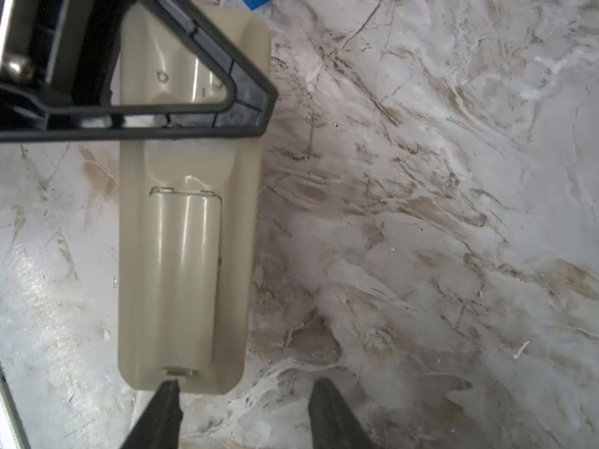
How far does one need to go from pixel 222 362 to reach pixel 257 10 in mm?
285

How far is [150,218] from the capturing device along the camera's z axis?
0.111 meters

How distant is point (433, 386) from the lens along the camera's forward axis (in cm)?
26.7

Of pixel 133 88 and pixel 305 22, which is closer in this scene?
pixel 133 88

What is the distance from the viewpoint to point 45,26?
81 millimetres

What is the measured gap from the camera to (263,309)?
24.8 centimetres

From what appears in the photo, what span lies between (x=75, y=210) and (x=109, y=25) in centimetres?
16.1

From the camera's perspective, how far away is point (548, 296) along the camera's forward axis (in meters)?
0.306

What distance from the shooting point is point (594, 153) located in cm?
35.2

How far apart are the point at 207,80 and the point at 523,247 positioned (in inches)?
11.57

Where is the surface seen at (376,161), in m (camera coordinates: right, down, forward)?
(0.060, -0.049, 0.296)

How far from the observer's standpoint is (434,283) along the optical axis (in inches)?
11.20

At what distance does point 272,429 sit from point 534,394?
18.6 cm

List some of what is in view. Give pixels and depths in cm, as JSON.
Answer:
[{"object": "remote control", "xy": [187, 234], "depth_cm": 11.3}]

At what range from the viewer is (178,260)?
0.114 m

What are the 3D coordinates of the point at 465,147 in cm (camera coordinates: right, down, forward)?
(13.7, -6.3, 32.1)

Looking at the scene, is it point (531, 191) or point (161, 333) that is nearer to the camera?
point (161, 333)

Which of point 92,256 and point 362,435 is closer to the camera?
point 362,435
